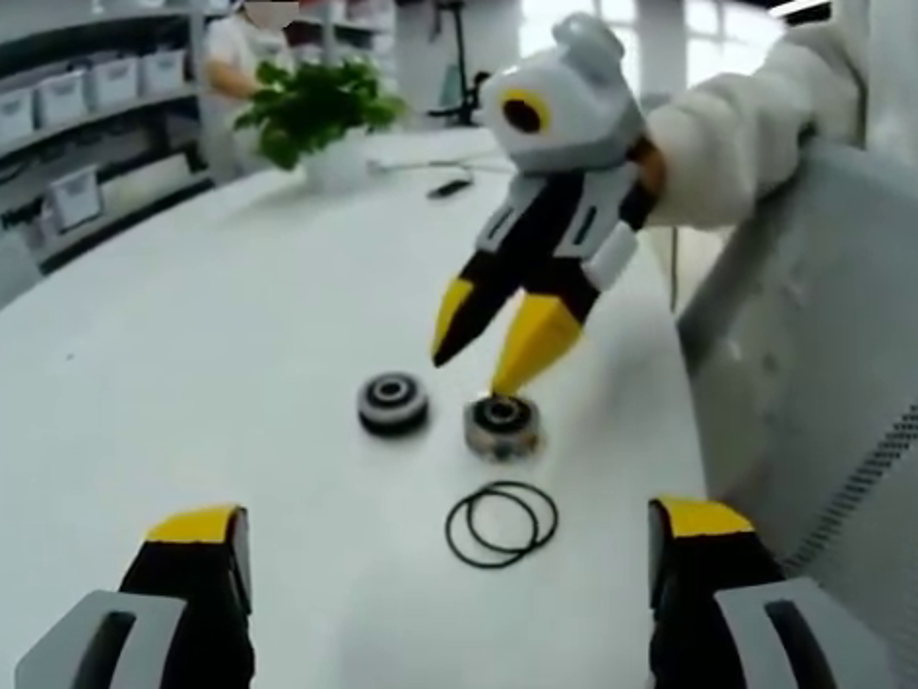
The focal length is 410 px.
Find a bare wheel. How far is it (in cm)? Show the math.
Position in the image: (503, 426)
Endpoints: (464, 426), (538, 426)
Span in pixels = 538 - 464 = 74 px
True span ≈ 3.9 cm
Distance from the camera = focal length × true span / span in pixels = 410 × 3.9 / 74 = 21.6 cm
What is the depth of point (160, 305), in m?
0.417
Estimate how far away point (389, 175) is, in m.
0.894
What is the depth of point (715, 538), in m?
0.071
